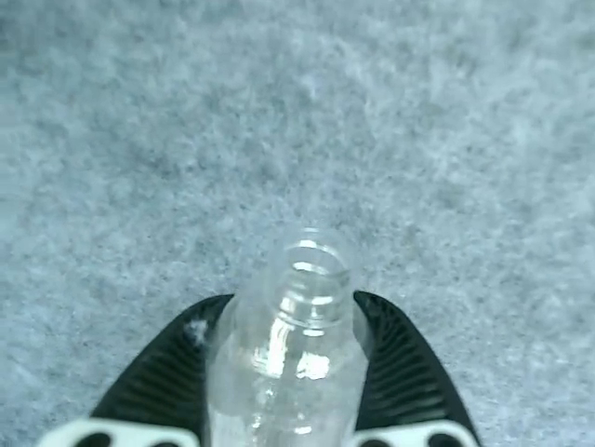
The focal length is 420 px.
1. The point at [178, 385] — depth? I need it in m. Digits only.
0.087
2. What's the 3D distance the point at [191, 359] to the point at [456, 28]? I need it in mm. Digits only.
95
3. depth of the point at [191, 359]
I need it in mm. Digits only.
94
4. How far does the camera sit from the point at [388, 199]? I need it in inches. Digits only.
4.5
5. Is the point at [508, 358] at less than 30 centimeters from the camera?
Yep.
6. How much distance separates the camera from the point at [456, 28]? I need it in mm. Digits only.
95
